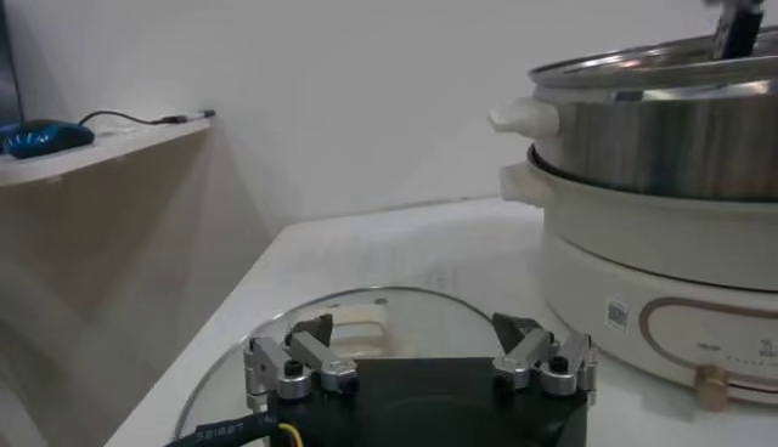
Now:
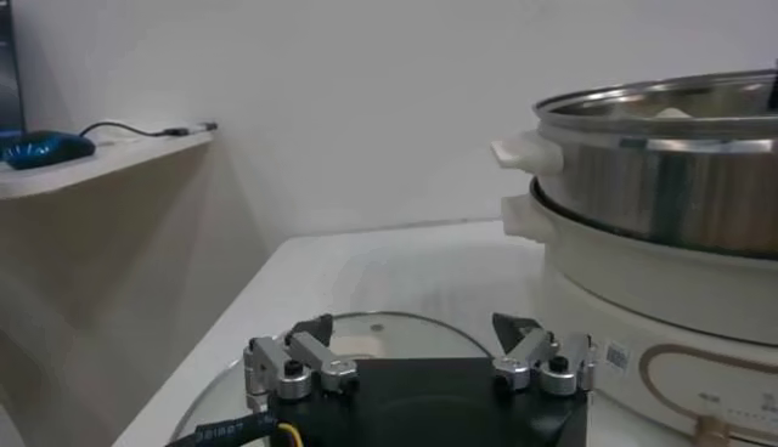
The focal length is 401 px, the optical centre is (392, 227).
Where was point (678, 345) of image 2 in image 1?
[678, 298]
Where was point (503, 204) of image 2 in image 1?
[501, 173]
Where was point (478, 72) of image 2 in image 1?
[473, 47]
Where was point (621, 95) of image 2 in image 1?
[617, 61]
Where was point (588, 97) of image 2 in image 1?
[584, 64]
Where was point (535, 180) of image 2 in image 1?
[533, 148]
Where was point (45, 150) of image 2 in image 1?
[45, 138]
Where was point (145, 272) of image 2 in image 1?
[149, 263]
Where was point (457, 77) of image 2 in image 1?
[453, 53]
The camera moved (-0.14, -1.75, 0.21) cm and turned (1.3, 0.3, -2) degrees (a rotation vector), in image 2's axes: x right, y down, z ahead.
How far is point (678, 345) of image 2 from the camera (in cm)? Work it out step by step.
Match in image 1: (678, 298)
Lens distortion: small
Corrected for the turn = (678, 298) rotated by (-1.3, -0.3, 2) degrees = (673, 317)
Disparity in y = 317 - 345 = -28 px
Pixels from centre = 317 - 227 = 90 px
Depth = (focal length * move down - pixels from centre * move ahead) / disparity = (401 * (-1.75) - 90 * 0.21) / (-28) = (-701.75 - 18.9) / (-28) = -720.65 / (-28) = 25.7 cm
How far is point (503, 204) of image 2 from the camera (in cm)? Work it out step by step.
Match in image 1: (501, 173)
Lens distortion: small
Corrected for the turn = (501, 173) rotated by (-1.3, -0.3, 2) degrees = (500, 186)
Disparity in y = 186 - 204 = -18 px
Pixels from centre = 186 - 227 = -41 px
Depth = (focal length * move down - pixels from centre * move ahead) / disparity = (401 * (-1.75) - (-41) * 0.21) / (-18) = (-701.75 - (-8.61)) / (-18) = -693.14 / (-18) = 38.5 cm
